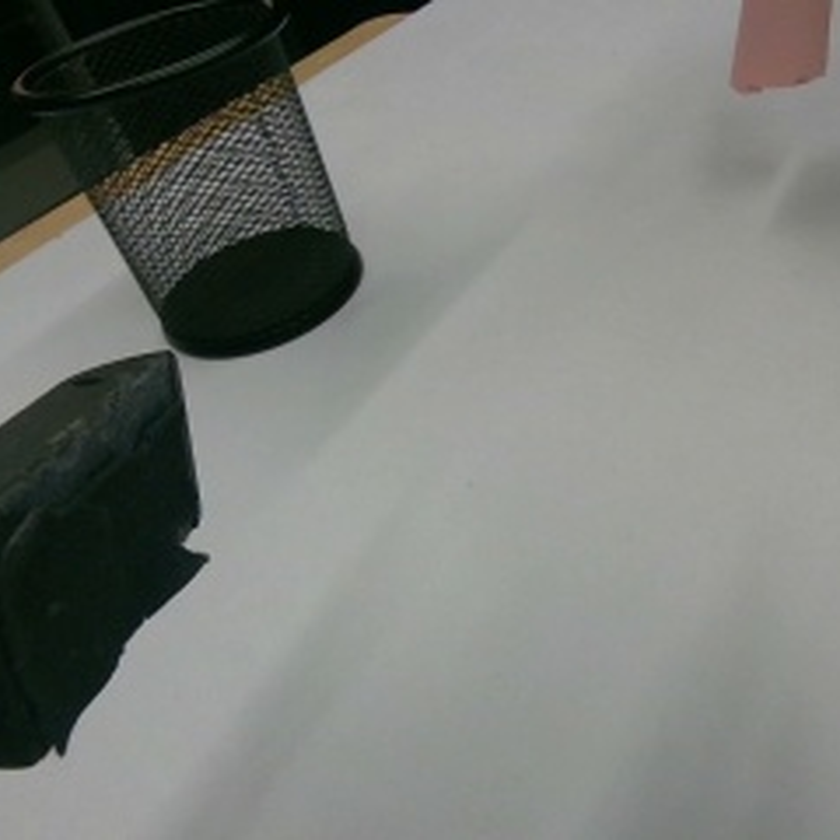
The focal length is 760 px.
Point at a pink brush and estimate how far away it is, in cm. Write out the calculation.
Position in the image: (778, 61)
Endpoints: (736, 47), (827, 47)
Size in pixels = 827 - 736 = 91 px
Physical size ≈ 2.8 cm
Distance = focal length × physical size / size in pixels = 760 × 2.8 / 91 = 23.4 cm
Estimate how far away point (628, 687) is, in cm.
15.8
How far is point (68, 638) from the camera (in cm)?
7.0
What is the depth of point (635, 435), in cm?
21.1
